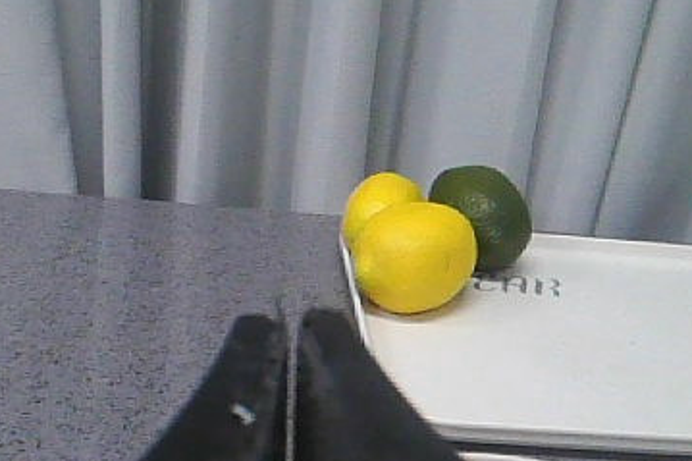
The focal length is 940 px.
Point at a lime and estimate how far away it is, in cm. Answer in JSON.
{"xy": [477, 191], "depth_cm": 61.9}
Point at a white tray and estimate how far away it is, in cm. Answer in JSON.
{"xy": [606, 346], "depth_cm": 54.4}
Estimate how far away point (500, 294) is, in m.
0.60
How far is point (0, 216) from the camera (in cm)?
67.2
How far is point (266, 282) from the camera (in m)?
0.60
